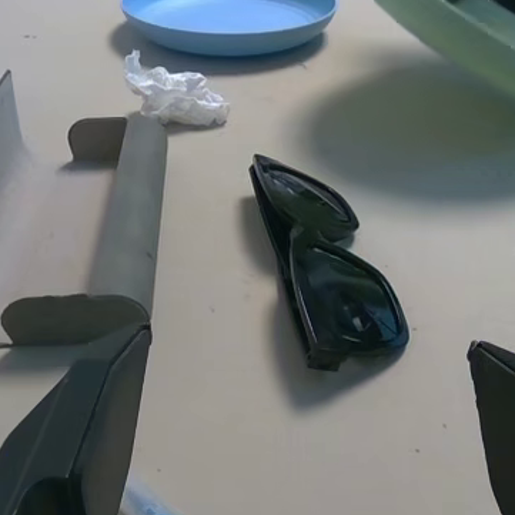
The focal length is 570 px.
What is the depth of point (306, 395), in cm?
22.9
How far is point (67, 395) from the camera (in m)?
0.092
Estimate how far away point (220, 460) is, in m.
0.207
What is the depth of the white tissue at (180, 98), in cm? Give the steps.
Real size ≈ 7.1 cm
Edge pixels: (126, 78), (227, 115)
Size in the image = √((227 - 126)² + (115 - 78)²) = 108 px
Distance = focal length × real size / size in the image = 570 × 7.1 / 108 = 37.5 cm
